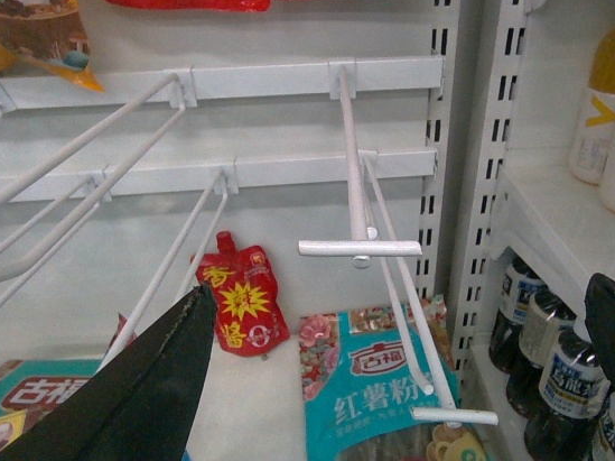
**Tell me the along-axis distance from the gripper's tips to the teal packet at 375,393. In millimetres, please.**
About 246 millimeters.

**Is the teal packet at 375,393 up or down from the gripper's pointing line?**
Down.

